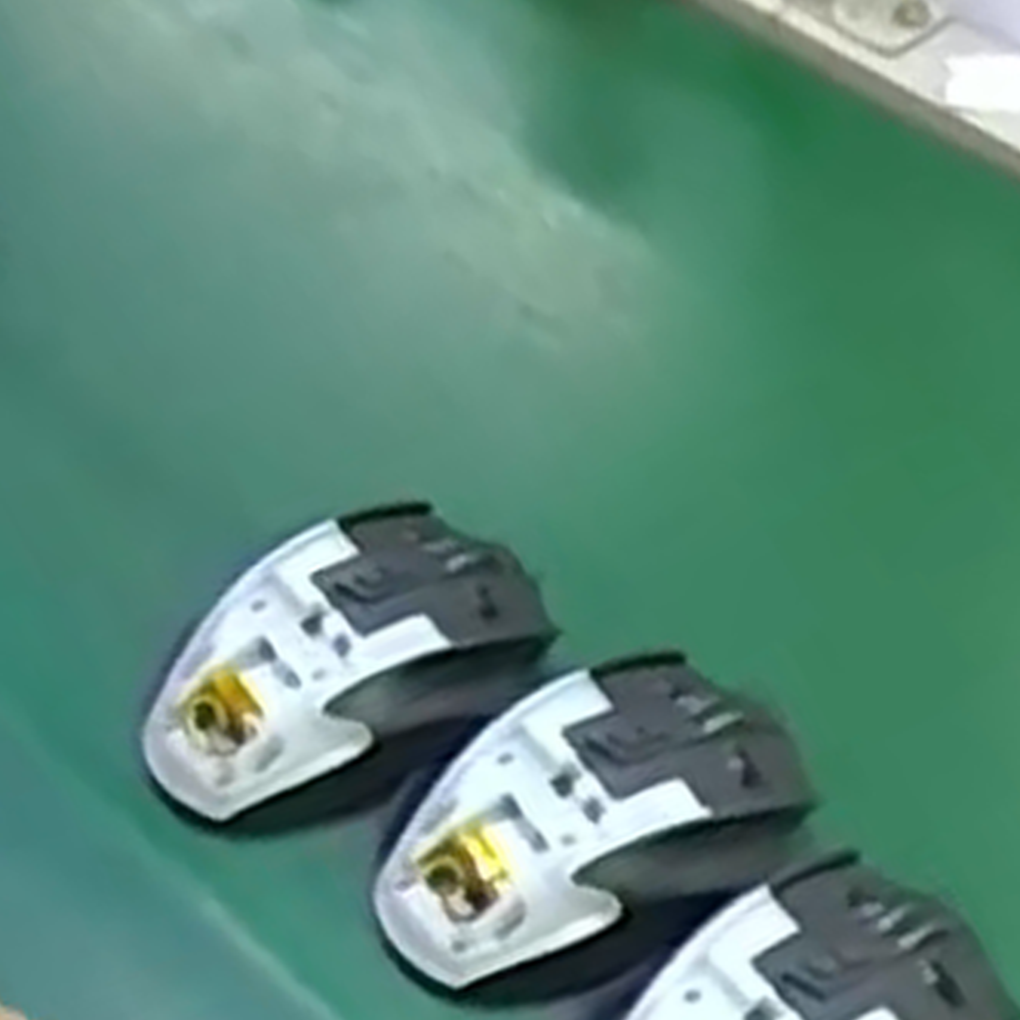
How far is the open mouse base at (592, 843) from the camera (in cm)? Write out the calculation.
Opposite edges: (372, 907), (795, 743)
Physical size ≈ 11.8 cm
Apparent size = √((795 - 372)² + (907 - 743)²) = 454 px
Focal length ≈ 2180 px
Depth = focal length · physical size / apparent size = 2180 · 11.8 / 454 = 56.7 cm
